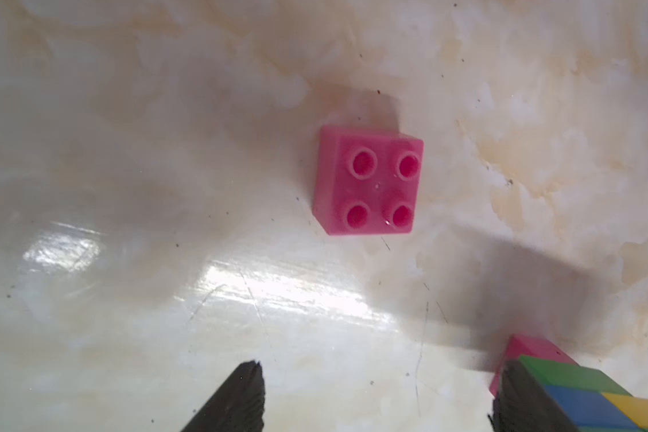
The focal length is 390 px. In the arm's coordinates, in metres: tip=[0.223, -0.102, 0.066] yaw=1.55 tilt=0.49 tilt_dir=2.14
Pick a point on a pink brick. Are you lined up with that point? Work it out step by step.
Pink brick: at (368, 179)
Spot straight below the gripper: (314, 282)
Gap right in the picture ≈ 0.013 m
Gap up in the picture ≈ 0.040 m
Picture right, in the arm's axes = (cos(yaw), sin(yaw)) = (cos(1.55), sin(1.55)) = (0.021, 1.000)
Picture up, in the arm's axes = (-sin(yaw), cos(yaw)) = (-1.000, 0.021)
Move = gap right × picture right + gap up × picture up = 0.013 × (0.021, 1.000) + 0.040 × (-1.000, 0.021) = (-0.040, 0.014) m
New position = tip + move = (0.223, -0.102) + (-0.040, 0.014) = (0.183, -0.088) m
Length of the move = √((-0.040)² + 0.014²) = 0.042 m
Lined up (within 0.02 m)? 0.042 ≥ 0.02, so no
